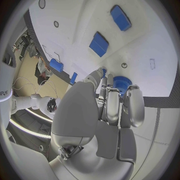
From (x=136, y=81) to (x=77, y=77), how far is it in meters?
0.218

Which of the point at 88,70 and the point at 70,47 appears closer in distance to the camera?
the point at 70,47

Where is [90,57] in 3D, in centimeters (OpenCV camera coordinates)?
(0.0, -5.8, 10.6)

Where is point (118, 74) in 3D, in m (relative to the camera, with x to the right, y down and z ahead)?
(0.066, -0.029, 0.108)

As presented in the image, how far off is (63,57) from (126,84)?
0.656 feet

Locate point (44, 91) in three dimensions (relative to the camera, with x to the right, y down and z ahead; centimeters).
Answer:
(-130.3, 3.6, 115.1)

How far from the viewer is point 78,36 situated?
0.072 meters

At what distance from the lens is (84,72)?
0.571 ft

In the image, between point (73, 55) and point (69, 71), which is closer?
point (73, 55)

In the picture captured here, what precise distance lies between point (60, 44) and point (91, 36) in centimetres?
8.8

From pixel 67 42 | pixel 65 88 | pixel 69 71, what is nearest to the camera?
pixel 67 42

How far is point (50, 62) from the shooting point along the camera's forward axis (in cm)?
17.7

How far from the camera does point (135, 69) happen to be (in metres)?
0.072

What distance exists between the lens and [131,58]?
0.062 metres

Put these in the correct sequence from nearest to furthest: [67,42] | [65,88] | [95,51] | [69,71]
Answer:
[95,51] → [67,42] → [69,71] → [65,88]

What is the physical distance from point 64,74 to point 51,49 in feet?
0.928

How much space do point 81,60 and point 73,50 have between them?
0.104ft

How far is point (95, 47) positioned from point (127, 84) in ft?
0.312

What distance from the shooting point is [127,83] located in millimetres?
100

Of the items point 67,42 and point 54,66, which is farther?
point 54,66

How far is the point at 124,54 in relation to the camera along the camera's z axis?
2.51 inches

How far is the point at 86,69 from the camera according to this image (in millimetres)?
155

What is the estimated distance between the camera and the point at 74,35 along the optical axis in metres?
0.069
